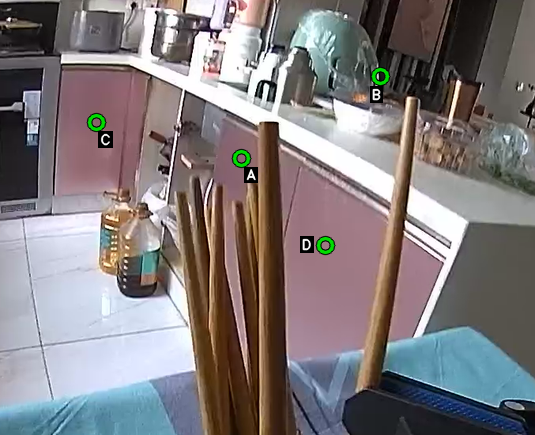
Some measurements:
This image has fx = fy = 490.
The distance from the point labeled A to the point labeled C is 3.9 ft.
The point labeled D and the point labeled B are 9.3 ft apart.
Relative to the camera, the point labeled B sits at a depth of 11.3 ft.
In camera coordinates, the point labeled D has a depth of 3.0 ft.
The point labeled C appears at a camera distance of 7.0 ft.
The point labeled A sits 4.0 ft from the camera.
